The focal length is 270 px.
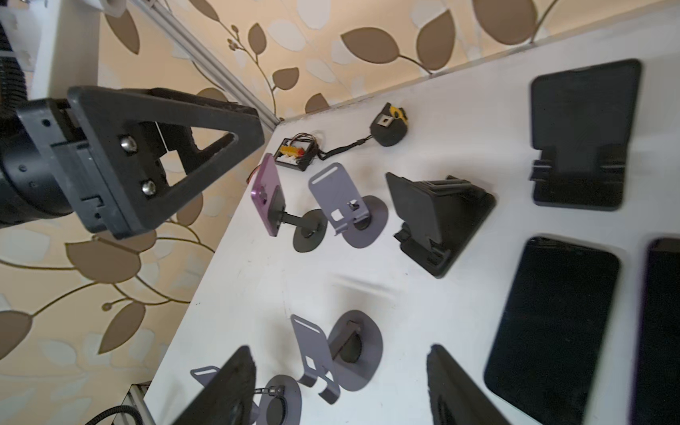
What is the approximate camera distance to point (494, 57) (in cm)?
43.4

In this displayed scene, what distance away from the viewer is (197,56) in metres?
0.682

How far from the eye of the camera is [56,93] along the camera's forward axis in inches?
5.23

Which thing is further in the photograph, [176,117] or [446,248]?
[446,248]

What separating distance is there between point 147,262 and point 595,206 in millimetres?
813

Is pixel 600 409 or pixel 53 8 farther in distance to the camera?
pixel 600 409

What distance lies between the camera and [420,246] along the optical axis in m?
0.340

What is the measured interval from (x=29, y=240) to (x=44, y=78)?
58.8 cm

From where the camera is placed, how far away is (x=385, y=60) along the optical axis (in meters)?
0.529

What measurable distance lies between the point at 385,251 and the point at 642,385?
25.1cm

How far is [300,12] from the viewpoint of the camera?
0.506 metres

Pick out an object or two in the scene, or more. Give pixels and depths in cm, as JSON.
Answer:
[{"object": "small wired box", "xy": [296, 153], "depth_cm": 61.1}, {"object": "dark round-footed stand", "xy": [309, 235], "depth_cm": 48.9}, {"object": "purple phone", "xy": [267, 198], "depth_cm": 39.6}, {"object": "grey stand", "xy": [332, 194], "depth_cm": 37.5}]

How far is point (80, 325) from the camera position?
1.852ft

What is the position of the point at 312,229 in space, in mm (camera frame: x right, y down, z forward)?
(-47, 27, 478)

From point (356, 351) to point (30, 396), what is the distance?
0.655 m

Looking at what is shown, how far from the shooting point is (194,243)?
0.722 meters

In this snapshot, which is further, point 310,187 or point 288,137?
point 288,137

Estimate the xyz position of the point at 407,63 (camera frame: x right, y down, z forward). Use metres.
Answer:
(0.133, -0.275, 0.519)
